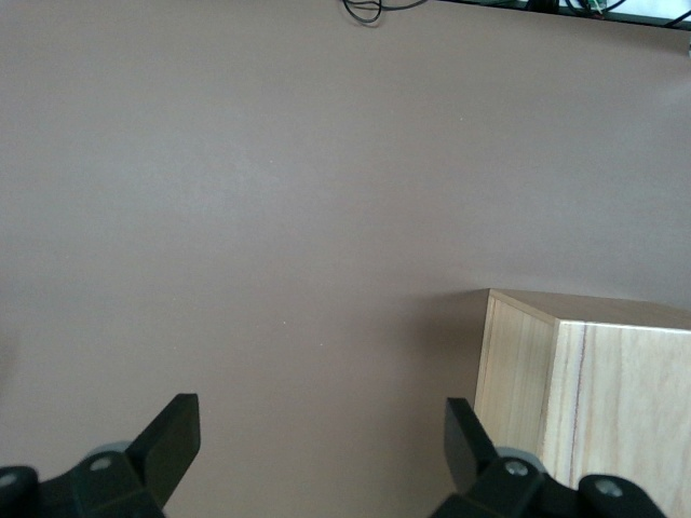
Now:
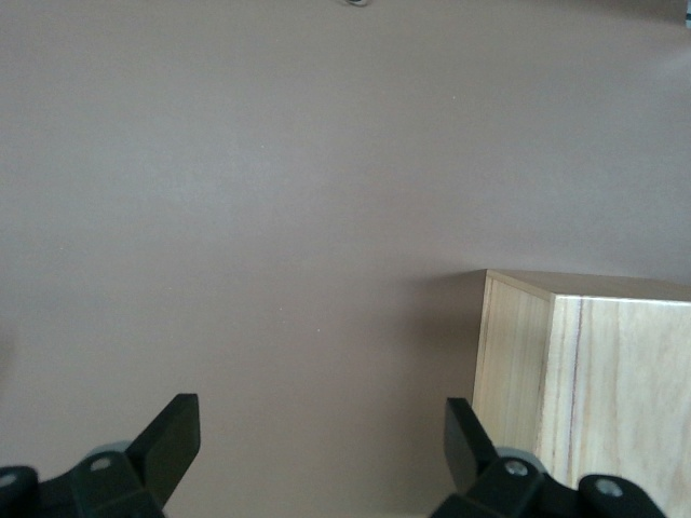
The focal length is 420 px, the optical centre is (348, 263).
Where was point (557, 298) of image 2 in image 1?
[561, 323]
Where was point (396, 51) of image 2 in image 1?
[406, 71]
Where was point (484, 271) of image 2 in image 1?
[487, 291]
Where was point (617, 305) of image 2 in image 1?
[620, 332]
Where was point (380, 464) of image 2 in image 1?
[379, 479]
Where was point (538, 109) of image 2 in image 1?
[544, 132]
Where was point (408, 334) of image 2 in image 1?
[410, 350]
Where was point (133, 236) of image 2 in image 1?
[139, 246]
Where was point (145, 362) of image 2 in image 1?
[147, 371]
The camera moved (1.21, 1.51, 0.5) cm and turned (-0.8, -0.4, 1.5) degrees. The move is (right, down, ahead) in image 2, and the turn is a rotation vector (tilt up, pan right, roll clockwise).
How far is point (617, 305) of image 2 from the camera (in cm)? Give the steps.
In image 1: (620, 332)
Lens distortion: small
With the camera's turn undone = (620, 332) rotated by (0.8, 0.4, -1.5) degrees = (625, 319)
Parallax in y = 319 - 305 = 14 px
Pixels from centre = 319 - 263 = 56 px
Depth = (focal length · move down - pixels from centre · move ahead) / parallax = (420 · 1.51 - 56 · 0.5) / 14 = (634.2 - 28) / 14 = 606.2 / 14 = 43.3 cm
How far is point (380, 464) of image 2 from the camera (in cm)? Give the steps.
In image 1: (379, 479)
Lens distortion: small
With the camera's turn undone = (379, 479) rotated by (0.8, 0.4, -1.5) degrees = (387, 471)
Parallax in x = 387 - 380 = 7 px, too small to triangulate
Depth by eye ≈ 66.9 cm
